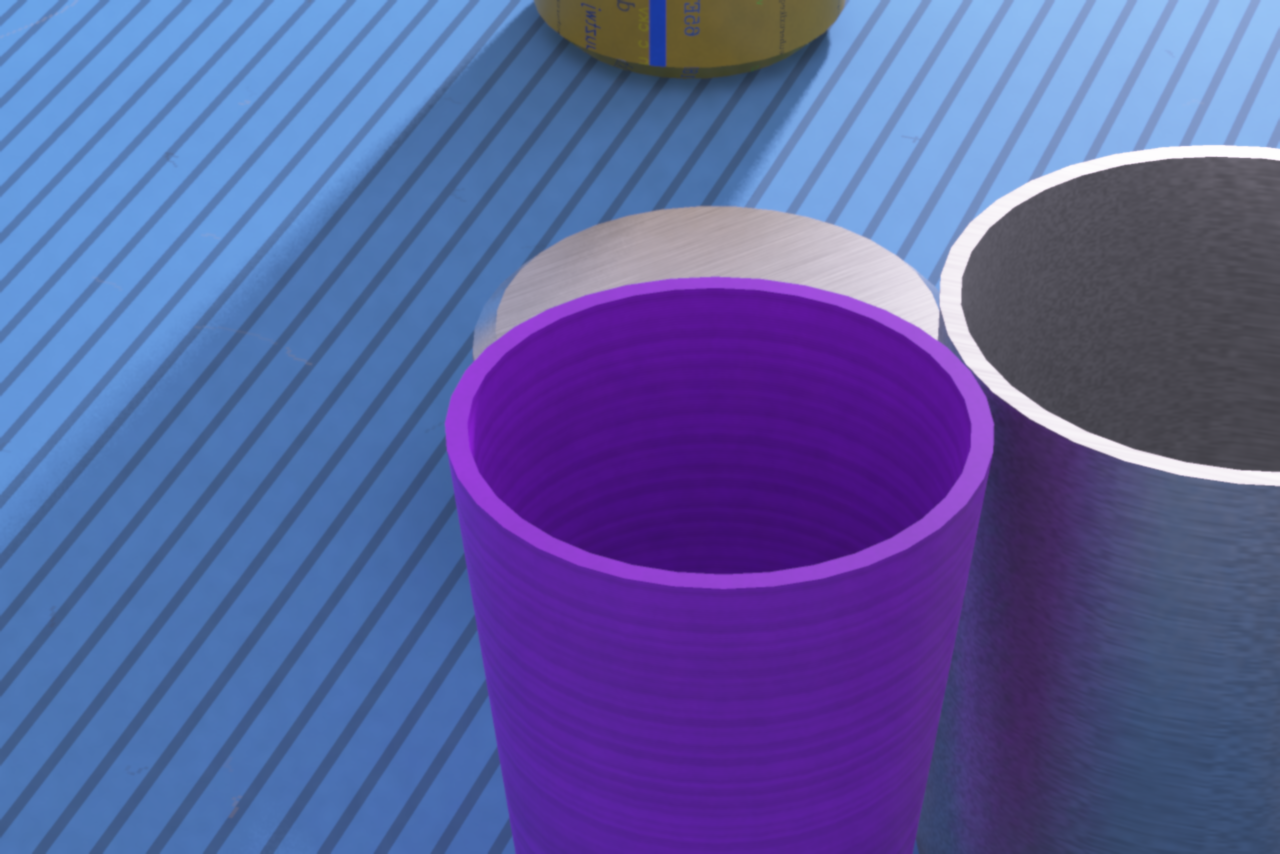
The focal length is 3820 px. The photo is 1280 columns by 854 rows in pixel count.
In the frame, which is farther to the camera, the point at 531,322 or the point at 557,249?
the point at 557,249

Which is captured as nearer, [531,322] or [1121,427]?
[531,322]

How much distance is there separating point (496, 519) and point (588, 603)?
17mm

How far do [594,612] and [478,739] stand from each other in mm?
131

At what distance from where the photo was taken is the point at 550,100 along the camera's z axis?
0.792 metres

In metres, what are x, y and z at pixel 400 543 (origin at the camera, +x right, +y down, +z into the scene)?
(-0.042, 0.020, 0.665)

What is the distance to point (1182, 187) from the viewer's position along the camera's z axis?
0.585 m

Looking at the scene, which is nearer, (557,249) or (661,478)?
(661,478)

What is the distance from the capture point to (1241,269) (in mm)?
593

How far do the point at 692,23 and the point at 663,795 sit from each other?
304 millimetres

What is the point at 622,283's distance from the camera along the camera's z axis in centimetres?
66.9

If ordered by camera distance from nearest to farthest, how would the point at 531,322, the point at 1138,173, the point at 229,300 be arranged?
the point at 531,322
the point at 1138,173
the point at 229,300

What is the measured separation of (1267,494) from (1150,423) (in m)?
0.098

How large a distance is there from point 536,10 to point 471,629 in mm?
219

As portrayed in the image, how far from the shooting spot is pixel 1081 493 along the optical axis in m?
0.523

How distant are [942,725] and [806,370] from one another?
0.063 m

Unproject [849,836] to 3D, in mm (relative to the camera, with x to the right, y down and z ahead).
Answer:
(29, 56, 524)

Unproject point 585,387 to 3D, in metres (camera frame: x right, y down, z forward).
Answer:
(-0.008, -0.006, 0.545)

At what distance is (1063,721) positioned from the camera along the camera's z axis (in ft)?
1.791

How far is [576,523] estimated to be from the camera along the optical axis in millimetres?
553

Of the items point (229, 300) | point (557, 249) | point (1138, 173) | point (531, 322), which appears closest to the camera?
point (531, 322)

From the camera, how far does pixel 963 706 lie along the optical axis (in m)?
0.564

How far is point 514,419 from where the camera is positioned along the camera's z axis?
1.757ft
